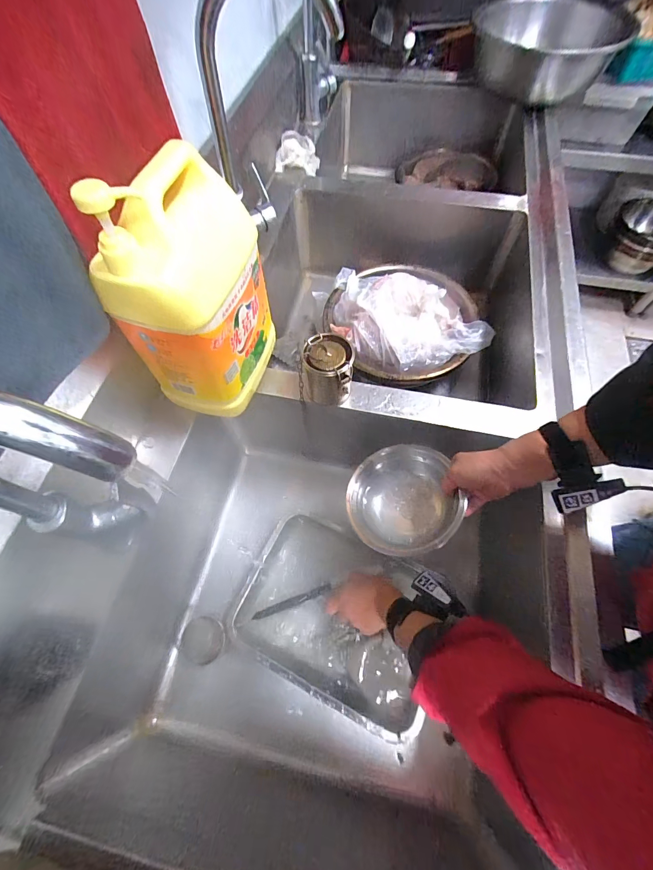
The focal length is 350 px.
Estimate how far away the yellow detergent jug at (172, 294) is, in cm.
43.9
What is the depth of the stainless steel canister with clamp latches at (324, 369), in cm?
52.4
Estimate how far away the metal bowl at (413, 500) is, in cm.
53.7
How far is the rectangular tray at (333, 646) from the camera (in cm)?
62.1
